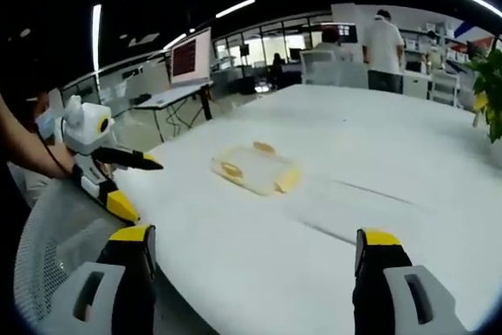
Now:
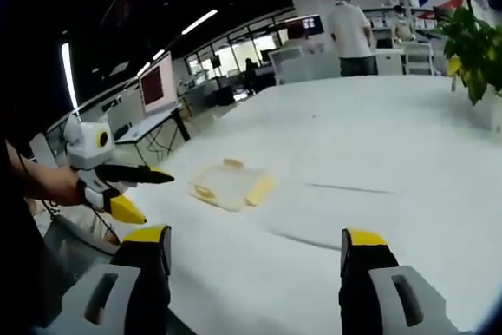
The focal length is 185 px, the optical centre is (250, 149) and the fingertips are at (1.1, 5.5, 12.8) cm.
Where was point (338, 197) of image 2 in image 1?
[366, 198]
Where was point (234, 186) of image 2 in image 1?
[264, 170]
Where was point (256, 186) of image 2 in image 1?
[287, 173]
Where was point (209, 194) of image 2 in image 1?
[237, 173]
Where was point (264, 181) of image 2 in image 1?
[294, 171]
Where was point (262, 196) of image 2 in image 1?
[292, 185]
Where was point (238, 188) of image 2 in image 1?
[268, 173]
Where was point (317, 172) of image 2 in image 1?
[347, 171]
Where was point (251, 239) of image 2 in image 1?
[279, 225]
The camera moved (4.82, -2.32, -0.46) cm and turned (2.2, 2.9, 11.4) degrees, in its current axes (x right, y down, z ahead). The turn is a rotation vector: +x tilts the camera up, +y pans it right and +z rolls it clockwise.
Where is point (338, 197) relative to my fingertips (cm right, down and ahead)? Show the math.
Same point in image 1: (366, 198)
Lens distortion: too large to triangulate
Depth ≈ 25.7 cm
Right of the camera ≈ 13.7 cm
Down from the camera ≈ 7.4 cm
From the fingertips = (right, down, depth) − fingertips = (13.7, 7.4, 25.7) − (1.1, 5.5, 12.8) = (12.6, 1.9, 12.9) cm
Is that point where the fingertips would close? no
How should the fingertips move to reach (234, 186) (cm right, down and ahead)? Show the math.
Same point in image 1: (264, 170)
Lens distortion: small
With the camera's turn undone = (264, 170) rotated by (-2.2, -2.9, -11.4) degrees = (259, 175)
Parallax in x = 259 − 234 = 25 px
Pixels from centre = 259 − 250 = 9 px
Depth = (focal length × move right − pixels from centre × move ahead) / parallax = (185 × 4.82 − 9 × (-0.46)) / 25 = (891.7 − (-4.14)) / 25 = 895.84 / 25 = 35.8 cm
Right of the camera = (x − centre x) × depth / focal length = (234 − 250) × 35.8 / 185 = -3.1 cm
Down from the camera = (y − centre y) × depth / focal length = (186 − 149) × 35.8 / 185 = 7.2 cm
From the fingertips = (right, down, depth) − fingertips = (-3.1, 7.2, 35.8) − (1.1, 5.5, 12.8) = (-4.2, 1.7, 23.0) cm
Is that point where the fingertips would close? no
